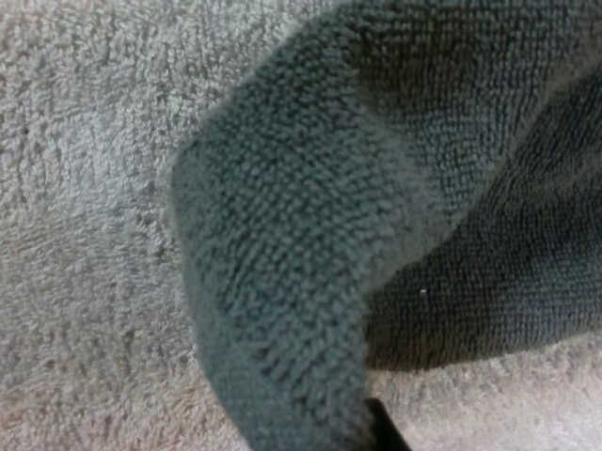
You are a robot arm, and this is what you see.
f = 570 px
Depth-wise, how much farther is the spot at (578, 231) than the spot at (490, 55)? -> approximately 3.2 cm
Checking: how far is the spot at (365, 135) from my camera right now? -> approximately 10.7 cm
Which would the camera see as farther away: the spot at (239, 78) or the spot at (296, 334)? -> the spot at (239, 78)
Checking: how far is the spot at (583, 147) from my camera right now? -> approximately 14.5 cm
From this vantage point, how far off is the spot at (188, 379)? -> approximately 15.8 cm
